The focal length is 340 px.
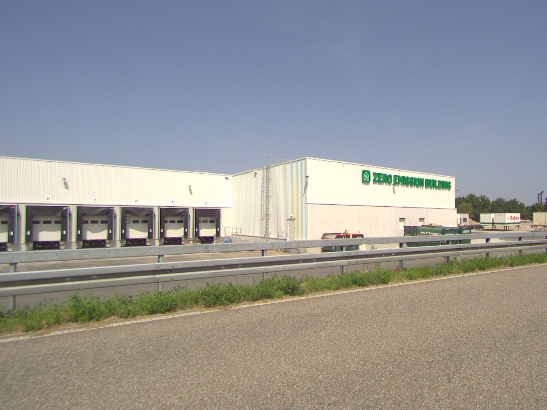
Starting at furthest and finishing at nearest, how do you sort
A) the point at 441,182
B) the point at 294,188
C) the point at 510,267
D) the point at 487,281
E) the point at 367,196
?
the point at 441,182
the point at 367,196
the point at 294,188
the point at 510,267
the point at 487,281

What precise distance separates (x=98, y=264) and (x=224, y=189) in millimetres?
39025

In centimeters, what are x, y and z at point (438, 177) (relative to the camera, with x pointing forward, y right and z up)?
(4208, 2112, 344)

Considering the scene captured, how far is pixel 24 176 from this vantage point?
33010mm

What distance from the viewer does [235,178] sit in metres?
43.0

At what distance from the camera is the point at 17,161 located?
108 ft

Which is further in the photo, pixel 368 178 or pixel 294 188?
pixel 368 178

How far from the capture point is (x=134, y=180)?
125ft

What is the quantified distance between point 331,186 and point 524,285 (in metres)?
26.2

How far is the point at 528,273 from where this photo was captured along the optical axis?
7645 mm

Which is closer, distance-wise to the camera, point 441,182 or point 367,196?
point 367,196

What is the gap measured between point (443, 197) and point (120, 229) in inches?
1537

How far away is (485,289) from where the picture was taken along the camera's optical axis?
6.18 meters

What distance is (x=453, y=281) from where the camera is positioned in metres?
6.90

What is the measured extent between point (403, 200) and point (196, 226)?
24.6 meters

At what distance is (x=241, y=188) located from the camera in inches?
1635

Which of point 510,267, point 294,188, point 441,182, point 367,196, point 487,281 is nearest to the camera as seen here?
point 487,281

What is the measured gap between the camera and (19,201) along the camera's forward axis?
3267 cm

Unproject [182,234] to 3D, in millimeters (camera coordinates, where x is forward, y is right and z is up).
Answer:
(40565, -10826, -3353)

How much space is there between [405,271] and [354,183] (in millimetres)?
27282

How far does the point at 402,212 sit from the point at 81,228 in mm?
34629

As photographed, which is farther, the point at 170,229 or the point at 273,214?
the point at 170,229

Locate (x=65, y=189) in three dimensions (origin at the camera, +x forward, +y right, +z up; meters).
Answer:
(34.69, -20.78, 1.49)
